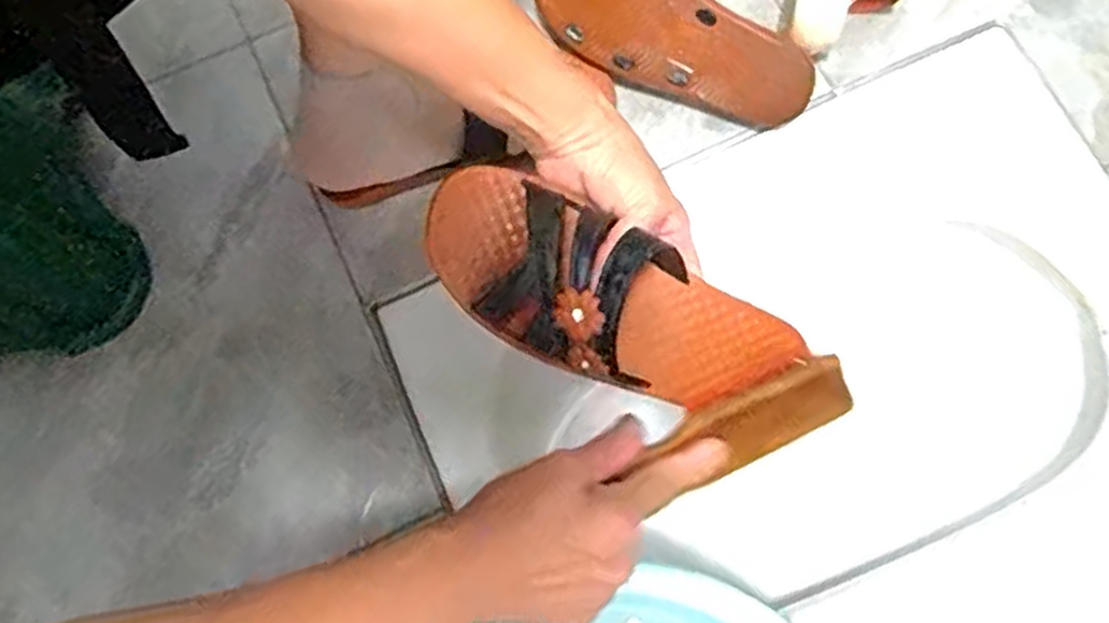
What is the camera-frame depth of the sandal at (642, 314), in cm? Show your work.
Edges: (442, 181), (808, 362)
Actual size across the line of sight: about 21.6 cm
Apparent size = sqrt((808 - 442)^2 + (362 - 181)^2) = 408 px
Focal length: about 830 px
Depth = focal length * actual size / apparent size = 830 * 21.6 / 408 = 43.9 cm
